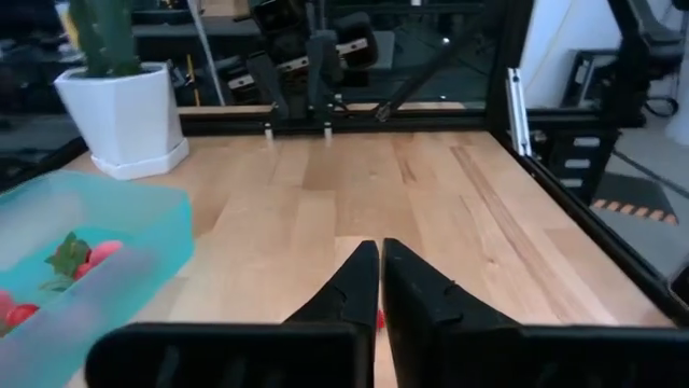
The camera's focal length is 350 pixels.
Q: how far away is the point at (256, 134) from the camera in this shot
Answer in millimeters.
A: about 659mm
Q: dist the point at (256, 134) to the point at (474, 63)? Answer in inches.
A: about 17in
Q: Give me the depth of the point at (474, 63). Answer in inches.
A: about 25in
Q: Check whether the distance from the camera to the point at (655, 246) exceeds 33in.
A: yes
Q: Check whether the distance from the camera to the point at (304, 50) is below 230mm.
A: no
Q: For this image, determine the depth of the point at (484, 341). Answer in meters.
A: about 0.04m
